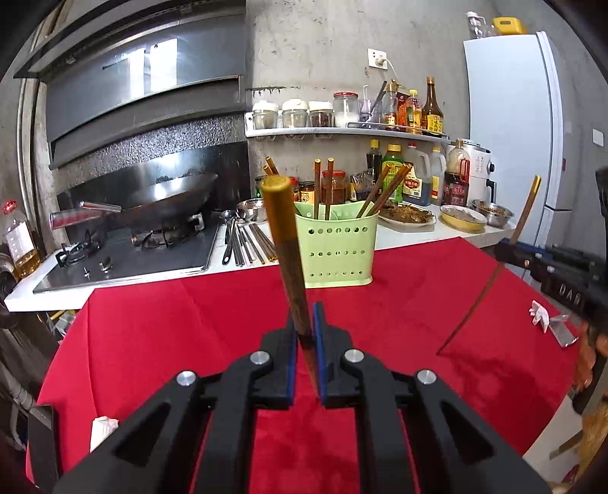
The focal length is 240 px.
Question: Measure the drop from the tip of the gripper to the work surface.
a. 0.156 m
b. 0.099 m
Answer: a

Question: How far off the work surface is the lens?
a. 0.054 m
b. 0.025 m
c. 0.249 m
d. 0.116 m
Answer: c

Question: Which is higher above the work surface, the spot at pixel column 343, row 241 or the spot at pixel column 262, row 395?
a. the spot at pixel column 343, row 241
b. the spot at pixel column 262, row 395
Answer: b

